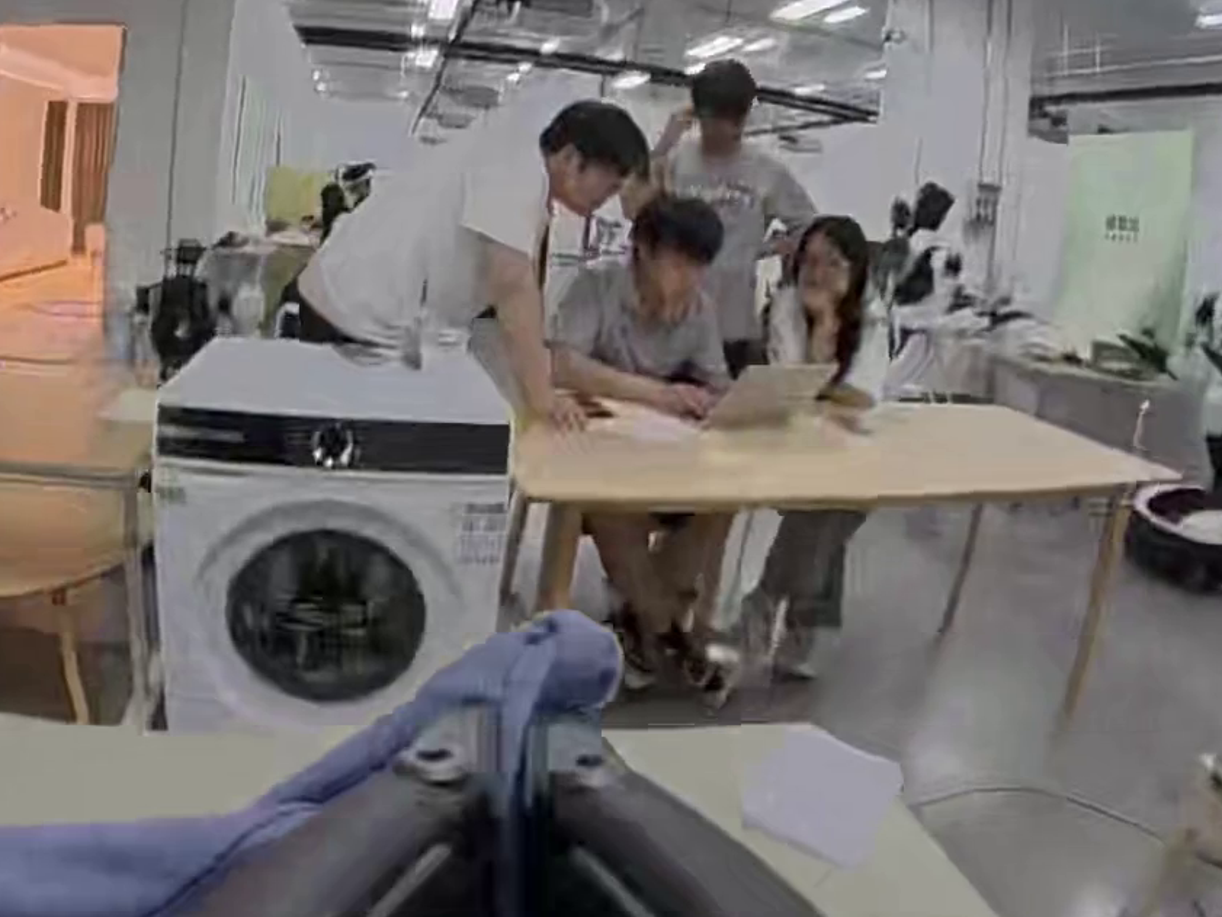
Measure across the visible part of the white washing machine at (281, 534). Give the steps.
Physical span: about 57.5 cm
Edges: (157, 534), (504, 534)
Span in the image = 504 - 157 = 347 px
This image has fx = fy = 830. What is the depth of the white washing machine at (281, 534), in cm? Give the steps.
Depth = focal length * physical span / span in the image = 830 * 57.5 / 347 = 137.5 cm
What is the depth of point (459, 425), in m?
1.315
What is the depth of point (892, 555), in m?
3.070
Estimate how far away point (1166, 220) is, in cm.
353.6
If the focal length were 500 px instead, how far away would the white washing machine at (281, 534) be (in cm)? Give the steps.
Depth = focal length * physical span / span in the image = 500 * 57.5 / 347 = 82.9 cm
